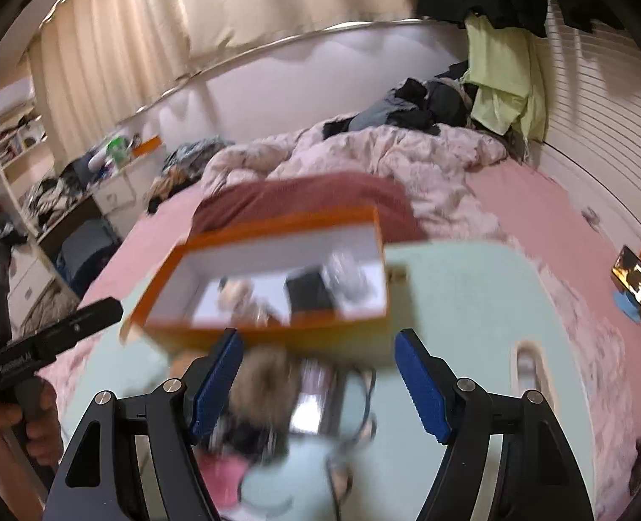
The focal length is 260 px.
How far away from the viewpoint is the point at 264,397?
5.69 inches

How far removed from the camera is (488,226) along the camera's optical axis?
0.38 m

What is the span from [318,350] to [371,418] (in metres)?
0.06

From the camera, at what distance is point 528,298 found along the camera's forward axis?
190 millimetres

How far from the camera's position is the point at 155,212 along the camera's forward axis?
1.12 metres

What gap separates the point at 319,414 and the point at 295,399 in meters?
0.02

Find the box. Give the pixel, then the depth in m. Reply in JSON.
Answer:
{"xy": [276, 337], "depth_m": 0.171}

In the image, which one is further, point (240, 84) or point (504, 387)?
point (240, 84)

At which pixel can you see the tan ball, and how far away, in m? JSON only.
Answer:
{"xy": [264, 384], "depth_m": 0.148}

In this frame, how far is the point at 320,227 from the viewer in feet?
0.84

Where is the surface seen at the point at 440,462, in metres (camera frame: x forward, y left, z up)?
(0.119, -0.080, -0.132)

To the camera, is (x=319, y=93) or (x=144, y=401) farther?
(x=319, y=93)

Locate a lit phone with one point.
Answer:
(636, 278)

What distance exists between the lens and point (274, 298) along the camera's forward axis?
26.8cm

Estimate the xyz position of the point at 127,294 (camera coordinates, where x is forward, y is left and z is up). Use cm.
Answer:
(62.8, 58.6, -10.0)

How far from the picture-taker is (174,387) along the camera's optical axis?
0.06 meters

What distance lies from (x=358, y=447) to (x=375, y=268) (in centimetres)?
17.5

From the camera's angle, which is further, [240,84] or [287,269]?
[240,84]

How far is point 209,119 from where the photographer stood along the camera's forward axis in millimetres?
1202

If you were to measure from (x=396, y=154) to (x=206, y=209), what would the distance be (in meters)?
0.36
